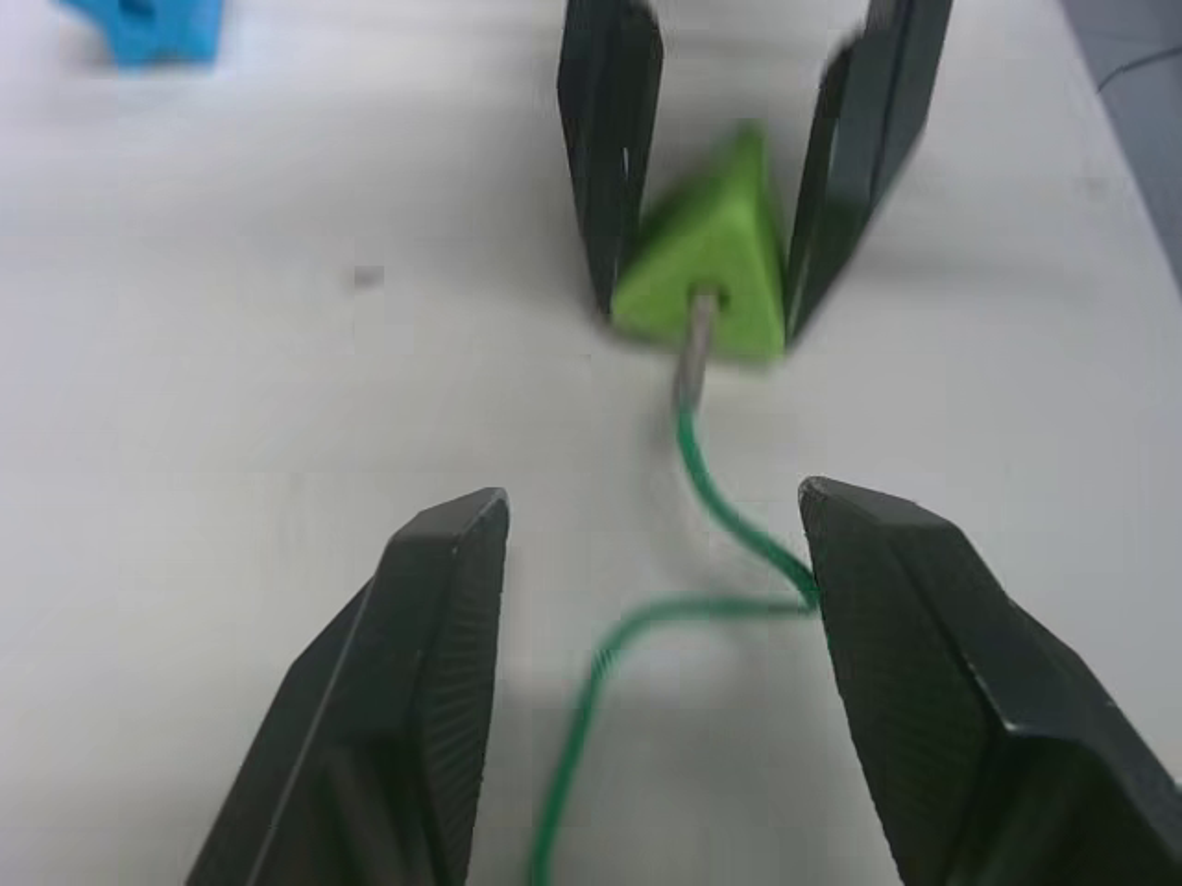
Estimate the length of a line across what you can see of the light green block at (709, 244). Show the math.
Real span ≈ 2.6 cm
Edge pixels: (636, 244), (782, 244)
Apparent span = 782 - 636 = 146 px
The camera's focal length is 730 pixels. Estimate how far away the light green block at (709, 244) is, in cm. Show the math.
Distance from the camera = focal length * real span / apparent span = 730 * 2.6 / 146 = 13.0 cm
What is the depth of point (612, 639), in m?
0.109
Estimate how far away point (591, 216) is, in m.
0.122
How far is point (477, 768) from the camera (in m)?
0.074
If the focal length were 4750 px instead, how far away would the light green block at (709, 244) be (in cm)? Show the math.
Distance from the camera = focal length * real span / apparent span = 4750 * 2.6 / 146 = 84.6 cm
